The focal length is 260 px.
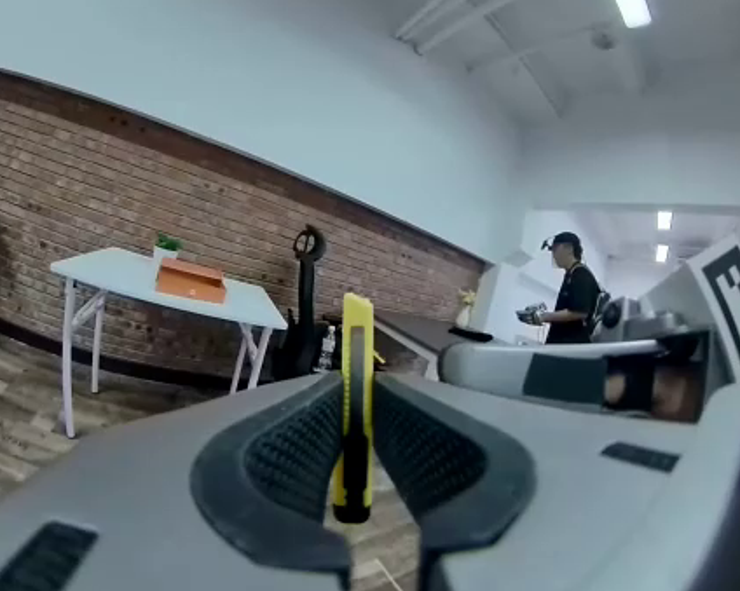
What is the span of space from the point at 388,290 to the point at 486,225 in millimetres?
1229

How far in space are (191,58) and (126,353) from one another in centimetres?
173.4

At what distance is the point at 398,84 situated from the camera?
5.143 ft

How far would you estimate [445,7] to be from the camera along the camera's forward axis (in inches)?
44.09

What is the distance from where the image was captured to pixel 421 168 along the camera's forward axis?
1.858 m

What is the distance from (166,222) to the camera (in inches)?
46.77

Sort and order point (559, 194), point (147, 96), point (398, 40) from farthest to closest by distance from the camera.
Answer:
point (559, 194) > point (398, 40) > point (147, 96)

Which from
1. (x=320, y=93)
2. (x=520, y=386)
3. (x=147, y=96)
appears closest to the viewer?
(x=520, y=386)

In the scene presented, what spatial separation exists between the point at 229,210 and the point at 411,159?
133.0 cm

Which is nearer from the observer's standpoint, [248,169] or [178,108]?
[178,108]

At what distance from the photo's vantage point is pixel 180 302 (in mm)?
751

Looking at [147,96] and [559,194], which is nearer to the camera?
[147,96]

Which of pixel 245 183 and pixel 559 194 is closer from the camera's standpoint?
pixel 245 183

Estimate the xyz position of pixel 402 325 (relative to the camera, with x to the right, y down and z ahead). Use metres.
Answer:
(0.206, 0.193, 1.708)

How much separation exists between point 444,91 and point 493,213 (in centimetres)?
129.1

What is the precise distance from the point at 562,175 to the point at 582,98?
3.363ft

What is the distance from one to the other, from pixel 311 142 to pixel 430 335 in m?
1.395

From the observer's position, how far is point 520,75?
180.8 cm

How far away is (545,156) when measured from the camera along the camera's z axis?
231.6 cm

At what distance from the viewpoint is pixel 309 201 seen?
5.255 ft

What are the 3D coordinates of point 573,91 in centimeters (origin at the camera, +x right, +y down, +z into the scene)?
(225.5, -207.0, 189.2)

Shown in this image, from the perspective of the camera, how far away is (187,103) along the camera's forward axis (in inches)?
37.62

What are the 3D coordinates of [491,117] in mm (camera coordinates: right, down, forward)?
(1294, -1791, 2198)
